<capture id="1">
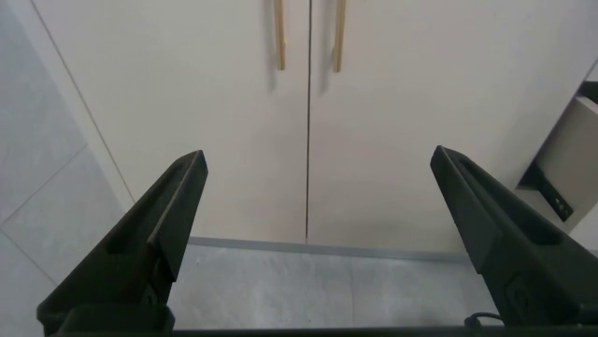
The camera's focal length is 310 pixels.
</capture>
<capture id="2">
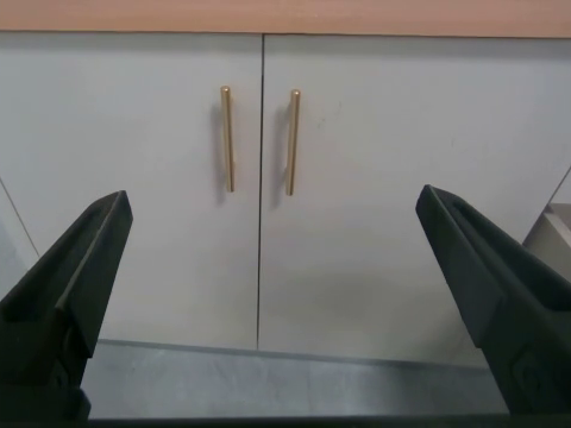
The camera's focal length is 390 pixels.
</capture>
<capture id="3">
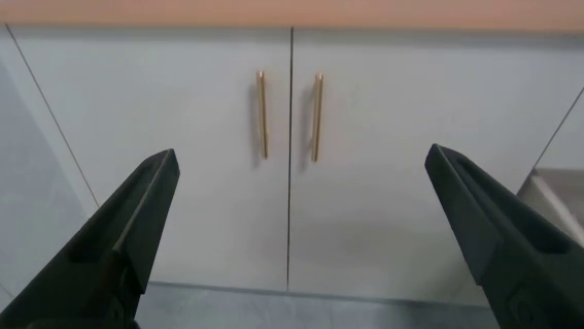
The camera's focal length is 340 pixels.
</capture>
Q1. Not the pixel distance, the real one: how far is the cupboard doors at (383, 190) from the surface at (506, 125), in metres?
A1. around 0.211m

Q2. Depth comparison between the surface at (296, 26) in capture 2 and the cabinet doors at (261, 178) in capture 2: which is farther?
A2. the cabinet doors at (261, 178) in capture 2

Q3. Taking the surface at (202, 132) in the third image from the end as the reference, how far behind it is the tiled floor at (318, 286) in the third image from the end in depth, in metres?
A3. around 0.226m

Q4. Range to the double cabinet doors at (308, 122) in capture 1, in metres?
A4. around 0.515m

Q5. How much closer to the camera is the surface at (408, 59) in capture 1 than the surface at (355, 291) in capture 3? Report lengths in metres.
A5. 0.384m

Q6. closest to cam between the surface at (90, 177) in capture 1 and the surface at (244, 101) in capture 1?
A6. the surface at (244, 101) in capture 1

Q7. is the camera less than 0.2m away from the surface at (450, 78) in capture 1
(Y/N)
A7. N

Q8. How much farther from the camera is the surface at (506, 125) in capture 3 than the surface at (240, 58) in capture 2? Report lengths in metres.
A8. 0.075m

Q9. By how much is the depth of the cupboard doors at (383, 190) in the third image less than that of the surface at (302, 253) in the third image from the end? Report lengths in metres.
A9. 0.234m

